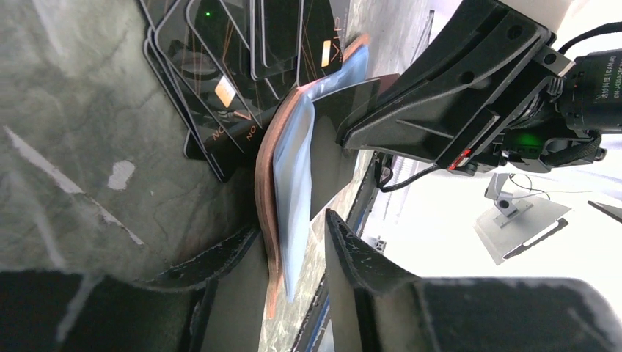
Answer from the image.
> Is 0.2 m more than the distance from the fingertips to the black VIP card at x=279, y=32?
Yes
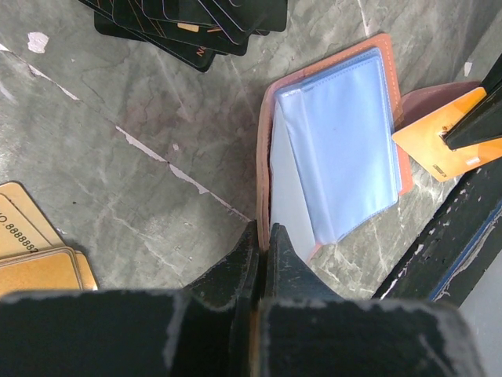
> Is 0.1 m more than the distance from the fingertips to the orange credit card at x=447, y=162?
No
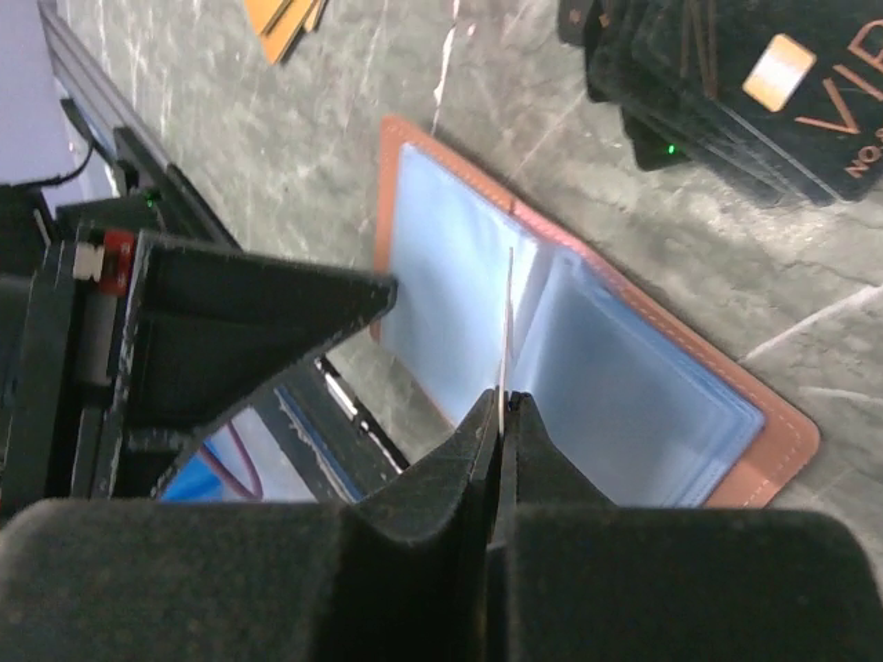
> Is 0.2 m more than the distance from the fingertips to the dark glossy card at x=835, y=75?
Yes
